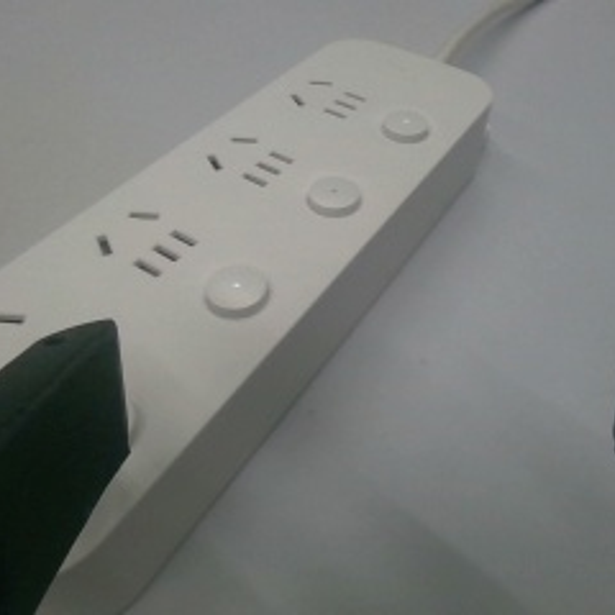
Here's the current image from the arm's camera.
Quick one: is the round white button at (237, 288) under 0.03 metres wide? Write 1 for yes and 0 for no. 1
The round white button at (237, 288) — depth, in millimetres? 128 millimetres.
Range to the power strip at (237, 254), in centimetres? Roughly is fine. 14 centimetres.
